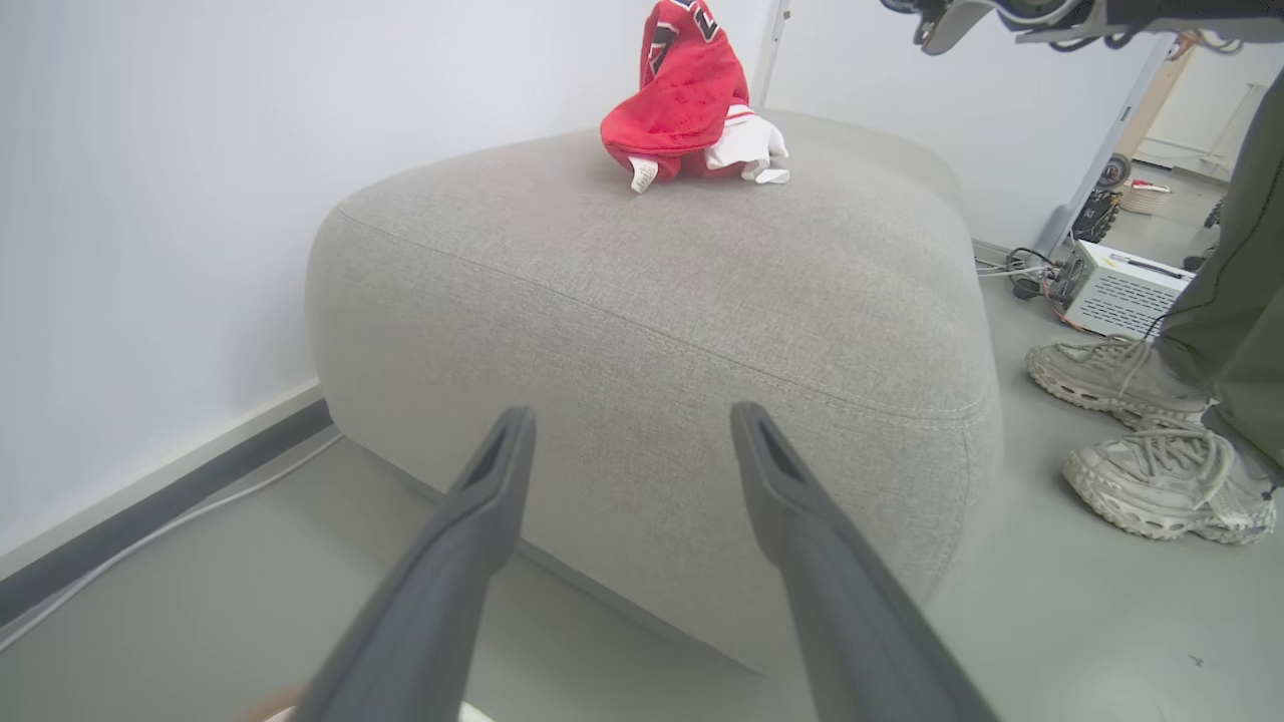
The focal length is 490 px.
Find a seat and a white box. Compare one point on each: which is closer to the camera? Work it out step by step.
Seat: pixel (652, 281), depth ≈ 31.3 cm
White box: pixel (1118, 292), depth ≈ 109.7 cm
Comparison: 31.3 < 109.7
Closer: seat
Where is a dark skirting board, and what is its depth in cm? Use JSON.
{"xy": [155, 507], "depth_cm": 49.0}
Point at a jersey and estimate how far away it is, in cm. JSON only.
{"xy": [682, 91], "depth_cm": 38.9}
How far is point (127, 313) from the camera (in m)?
0.41
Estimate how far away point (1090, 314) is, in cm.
114.2
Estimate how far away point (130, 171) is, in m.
0.38
